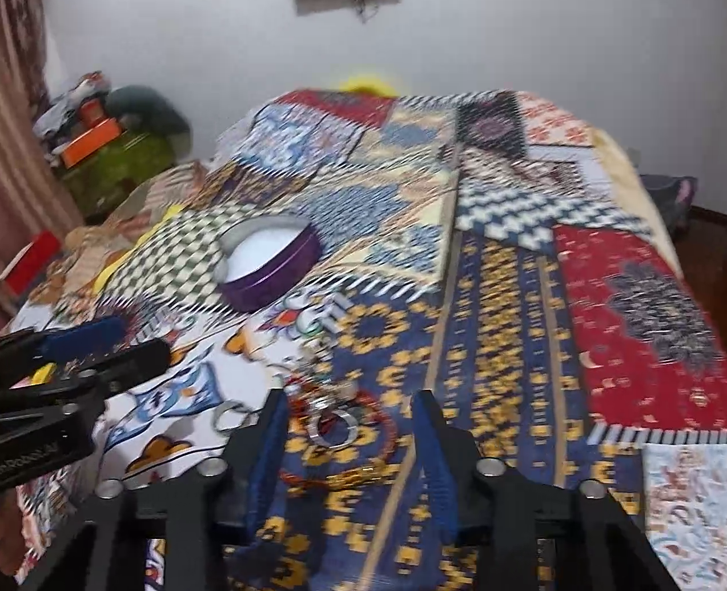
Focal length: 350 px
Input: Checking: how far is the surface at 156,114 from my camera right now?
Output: about 128.2 centimeters
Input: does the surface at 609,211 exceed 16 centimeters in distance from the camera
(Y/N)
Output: Y
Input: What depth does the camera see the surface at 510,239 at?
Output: about 26.4 centimeters
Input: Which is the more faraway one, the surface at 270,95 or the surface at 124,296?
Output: the surface at 270,95
